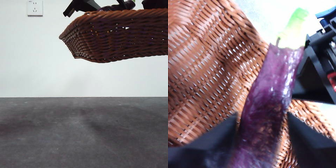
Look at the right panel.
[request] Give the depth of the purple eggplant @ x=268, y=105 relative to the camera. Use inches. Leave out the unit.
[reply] 4.0
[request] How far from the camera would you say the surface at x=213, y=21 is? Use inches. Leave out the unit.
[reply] 9.5
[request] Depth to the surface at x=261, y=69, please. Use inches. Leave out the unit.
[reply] 4.3
